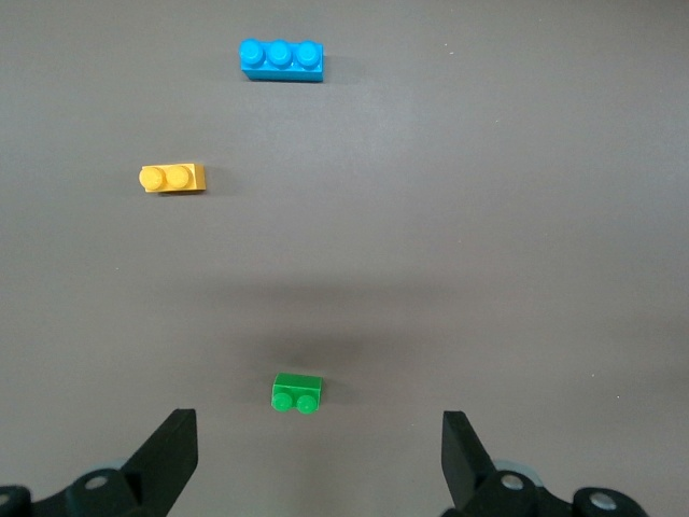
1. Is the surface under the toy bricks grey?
Yes, the surface is grey.
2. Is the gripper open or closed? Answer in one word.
Open
3. Range to the block at 297,392? I need it in cm. Leave out the unit.
55.4
4. Find the depth of pixel 566,349. I need it in cm. Leave out the unit.
58.8
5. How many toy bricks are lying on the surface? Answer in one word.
Three
6. Give me the depth of pixel 450,443. I need it in cm. Leave out the unit.
15.2
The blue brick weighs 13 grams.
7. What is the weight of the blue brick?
13 grams
